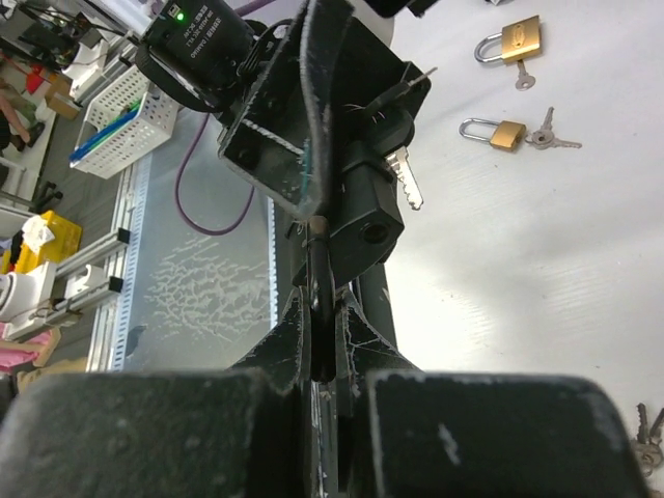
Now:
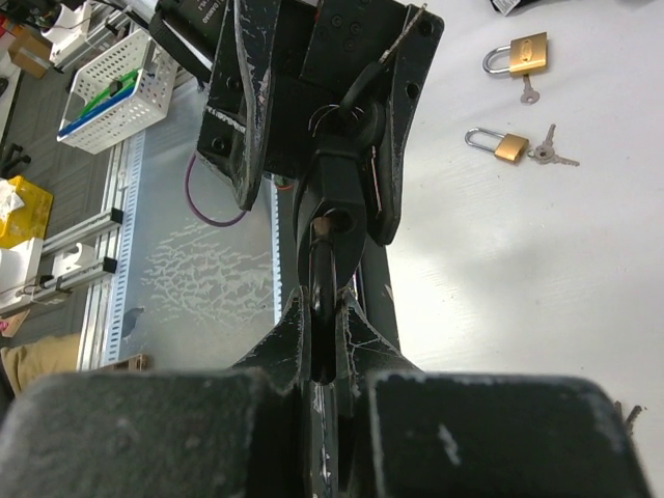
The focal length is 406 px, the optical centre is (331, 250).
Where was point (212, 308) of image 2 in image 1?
[210, 322]
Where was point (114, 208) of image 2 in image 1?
[122, 228]
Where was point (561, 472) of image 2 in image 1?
on the gripper
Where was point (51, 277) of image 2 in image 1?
[63, 299]
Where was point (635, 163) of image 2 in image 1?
[643, 139]
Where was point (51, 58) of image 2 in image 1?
[71, 93]
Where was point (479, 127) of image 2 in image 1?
[473, 117]
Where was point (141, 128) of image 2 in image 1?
[148, 150]
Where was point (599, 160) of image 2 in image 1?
[603, 139]
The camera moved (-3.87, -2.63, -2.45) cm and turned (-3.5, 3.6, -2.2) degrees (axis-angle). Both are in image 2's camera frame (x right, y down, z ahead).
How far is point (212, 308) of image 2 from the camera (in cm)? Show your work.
Same point in image 1: (210, 322)
Lens distortion: small
With the camera's turn undone = (210, 322) rotated by (3.5, -3.6, 2.2) degrees = (181, 293)
Shift in x = 181 - 212 = -31 px
Pixels from centre = 181 - 331 = -150 px
Depth = (focal length × move right - pixels from centre × move ahead) / shift = (406 × (-3.87) - (-150) × (-2.45)) / (-31) = (-1571.22 - 367.5) / (-31) = -1938.72 / (-31) = 62.5 cm
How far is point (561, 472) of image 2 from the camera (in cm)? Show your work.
Same point in image 1: it moves with the camera, so can't triangulate
Estimated depth ≈ 3.0 cm
